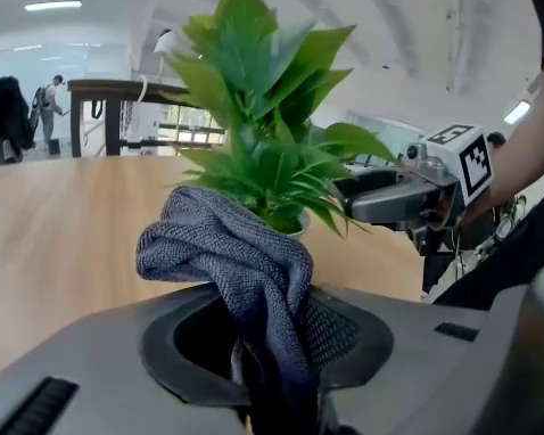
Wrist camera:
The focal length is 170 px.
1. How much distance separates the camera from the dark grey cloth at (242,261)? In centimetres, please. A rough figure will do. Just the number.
9
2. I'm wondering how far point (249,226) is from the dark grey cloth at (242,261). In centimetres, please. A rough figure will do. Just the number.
2
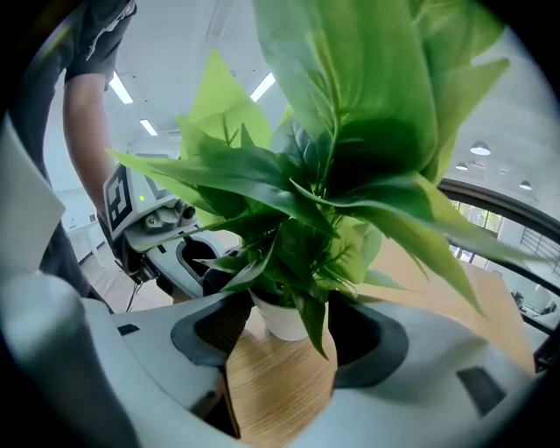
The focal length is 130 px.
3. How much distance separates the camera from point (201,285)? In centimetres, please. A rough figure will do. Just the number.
11
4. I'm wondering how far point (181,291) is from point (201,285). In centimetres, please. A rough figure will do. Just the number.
2
